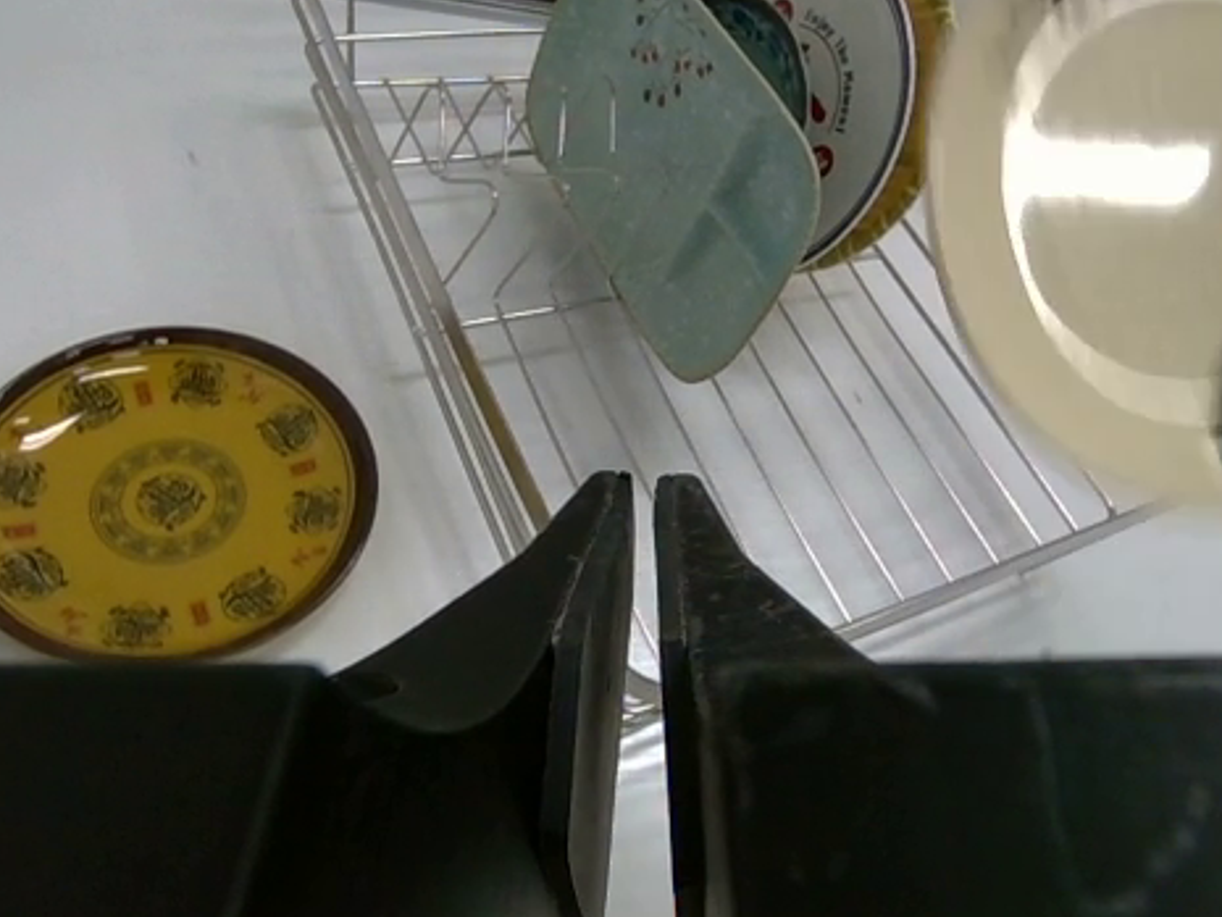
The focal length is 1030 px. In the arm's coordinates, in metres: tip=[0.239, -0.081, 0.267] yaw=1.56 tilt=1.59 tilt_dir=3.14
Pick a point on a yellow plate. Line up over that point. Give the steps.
Yellow plate: pixel (161, 495)
Spot straight below the gripper: (431, 911)
Offset right in the image ≈ -0.126 m
Offset up in the image ≈ 0.138 m
Image right, in the arm's axes = (cos(yaw), sin(yaw)) = (cos(1.56), sin(1.56)) = (0.011, 1.000)
Image up, in the arm's axes = (-sin(yaw), cos(yaw)) = (-1.000, 0.011)
Move = offset right * image right + offset up * image up = -0.126 * (0.011, 1.000) + 0.138 * (-1.000, 0.011) = (-0.139, -0.124) m
Target = tip + move = (0.239, -0.081) + (-0.139, -0.124) = (0.100, -0.205) m
Distance to move = sqrt((-0.139)^2 + (-0.124)^2) = 0.186 m
Lined up before the move (within 0.02 m)? 0.186 >= 0.02, so no
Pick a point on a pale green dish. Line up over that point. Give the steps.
Pale green dish: pixel (676, 153)
Spot straight below the gripper: (431, 911)
Offset right in the image ≈ 0.053 m
Offset up in the image ≈ 0.298 m
Image right, in the arm's axes = (cos(yaw), sin(yaw)) = (cos(1.56), sin(1.56)) = (0.011, 1.000)
Image up, in the arm's axes = (-sin(yaw), cos(yaw)) = (-1.000, 0.011)
Move = offset right * image right + offset up * image up = 0.053 * (0.011, 1.000) + 0.298 * (-1.000, 0.011) = (-0.297, 0.056) m
Target = tip + move = (0.239, -0.081) + (-0.297, 0.056) = (-0.058, -0.025) m
Distance to move = sqrt((-0.297)^2 + 0.056^2) = 0.302 m
Lined up before the move (within 0.02 m)? 0.302 >= 0.02, so no
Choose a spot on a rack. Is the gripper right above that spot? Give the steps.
Rack: pixel (850, 445)
Spot straight below the gripper: (431, 911)
Offset right in the image ≈ 0.180 m
Offset up in the image ≈ 0.235 m
Image right, in the arm's axes = (cos(yaw), sin(yaw)) = (cos(1.56), sin(1.56)) = (0.011, 1.000)
Image up, in the arm's axes = (-sin(yaw), cos(yaw)) = (-1.000, 0.011)
Move = offset right * image right + offset up * image up = 0.180 * (0.011, 1.000) + 0.235 * (-1.000, 0.011) = (-0.233, 0.183) m
Target = tip + move = (0.239, -0.081) + (-0.233, 0.183) = (0.006, 0.102) m
Distance to move = sqrt((-0.233)^2 + 0.183^2) = 0.296 m
Lined up (within 0.02 m)? 0.296 >= 0.02, so no
